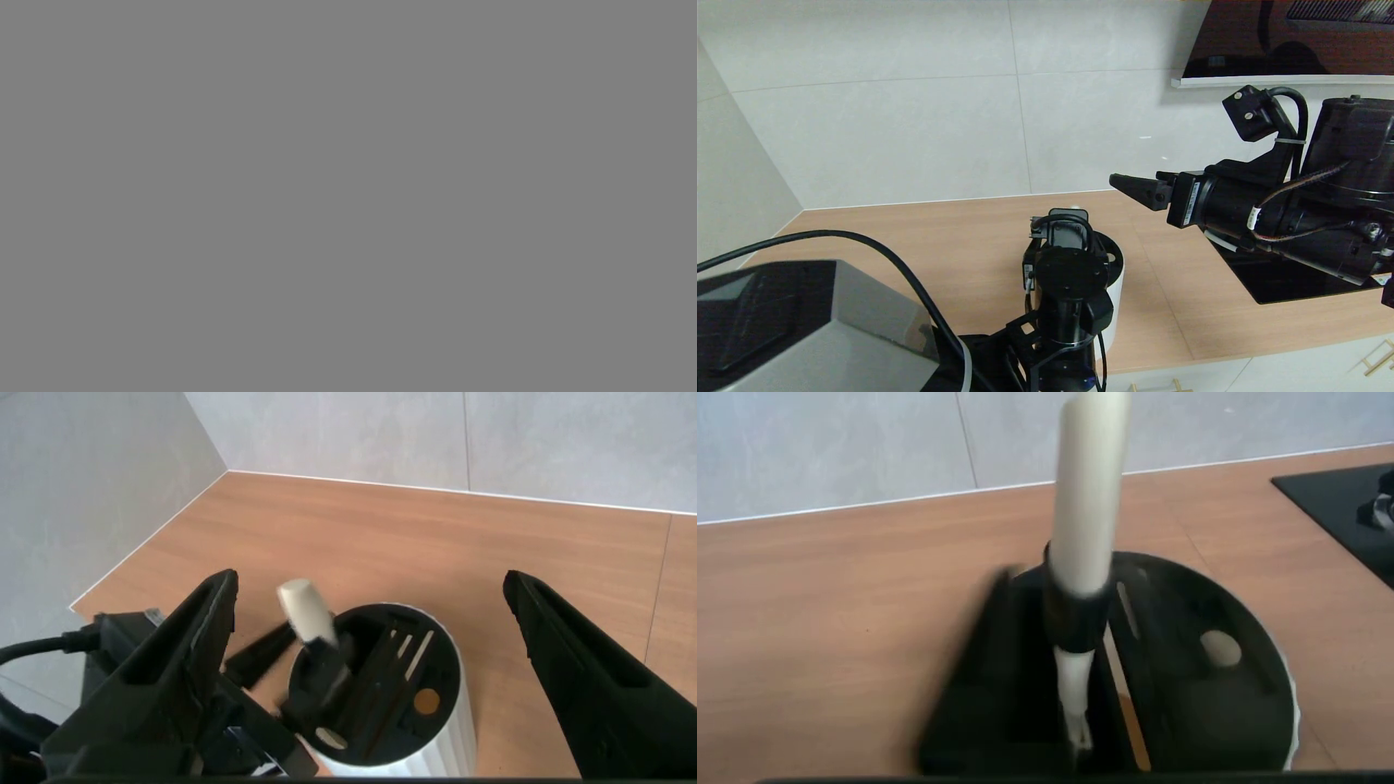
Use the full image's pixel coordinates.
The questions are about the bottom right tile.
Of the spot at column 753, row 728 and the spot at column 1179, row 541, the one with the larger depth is the spot at column 1179, row 541.
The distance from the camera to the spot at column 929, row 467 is 60.8 cm.
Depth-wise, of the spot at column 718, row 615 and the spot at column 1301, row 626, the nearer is the spot at column 1301, row 626.
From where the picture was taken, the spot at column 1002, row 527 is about 55.0 cm away.
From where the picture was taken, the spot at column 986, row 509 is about 57.5 cm away.
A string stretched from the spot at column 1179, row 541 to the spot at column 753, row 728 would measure 51.2 cm.
